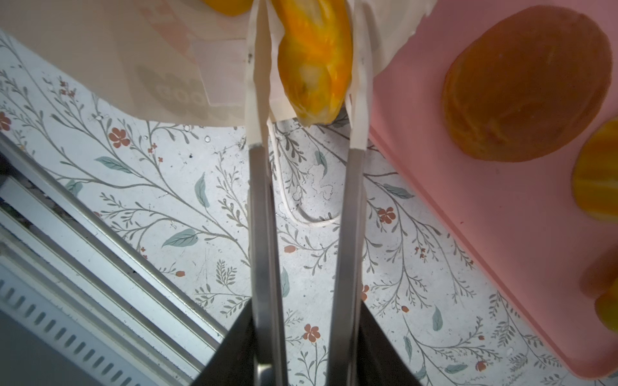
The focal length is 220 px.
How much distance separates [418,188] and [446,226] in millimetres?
37

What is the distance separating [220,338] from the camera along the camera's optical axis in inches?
8.45

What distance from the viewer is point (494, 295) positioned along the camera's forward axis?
0.687 feet

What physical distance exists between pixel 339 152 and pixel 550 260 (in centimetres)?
21.9

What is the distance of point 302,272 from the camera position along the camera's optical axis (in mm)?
202

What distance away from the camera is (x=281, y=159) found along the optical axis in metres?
0.183

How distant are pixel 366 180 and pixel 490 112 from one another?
91 millimetres

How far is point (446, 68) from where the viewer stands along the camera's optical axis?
0.167 meters

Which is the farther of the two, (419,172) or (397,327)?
(397,327)

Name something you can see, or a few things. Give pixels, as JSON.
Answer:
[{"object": "loose cord handle", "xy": [311, 224]}]

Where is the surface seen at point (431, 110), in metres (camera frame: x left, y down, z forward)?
(-0.099, -0.058, 0.173)

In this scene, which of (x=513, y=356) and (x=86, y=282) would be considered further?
(x=513, y=356)

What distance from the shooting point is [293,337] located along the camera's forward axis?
21.5cm

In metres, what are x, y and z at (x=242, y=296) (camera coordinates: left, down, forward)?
(0.061, 0.097, 0.206)

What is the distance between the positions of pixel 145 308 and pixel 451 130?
0.307 metres

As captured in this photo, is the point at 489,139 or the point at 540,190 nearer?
the point at 489,139

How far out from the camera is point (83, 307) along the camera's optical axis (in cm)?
20.6

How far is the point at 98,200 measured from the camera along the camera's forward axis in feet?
0.615
